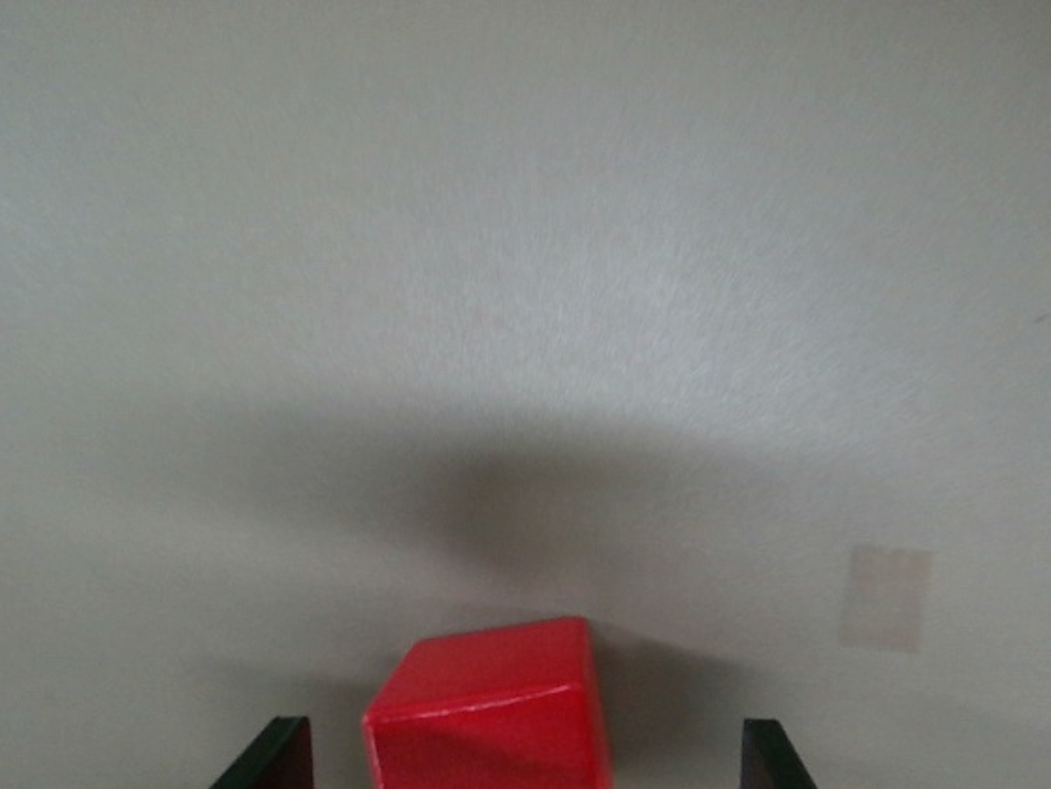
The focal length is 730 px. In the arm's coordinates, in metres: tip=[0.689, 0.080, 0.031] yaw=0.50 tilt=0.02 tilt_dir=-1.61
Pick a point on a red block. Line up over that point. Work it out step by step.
Red block: at (483, 729)
Where the gripper would land: (528, 736)
Error right in the image ~ -0.010 m
Error up in the image ~ 0.002 m
Image right, in the arm's axes = (cos(yaw), sin(yaw)) = (cos(0.50), sin(0.50)) = (0.878, 0.479)
Image up, in the arm's axes = (-sin(yaw), cos(yaw)) = (-0.479, 0.878)
Move = error right * image right + error up * image up = -0.010 * (0.878, 0.479) + 0.002 * (-0.479, 0.878) = (-0.010, -0.003) m
Target = tip + move = (0.689, 0.080) + (-0.010, -0.003) = (0.679, 0.077) m
Length of the move = sqrt((-0.010)**2 + (-0.003)**2) = 0.010 m
Lined up to begin with (within 0.02 m)? 0.010 < 0.02, so yes
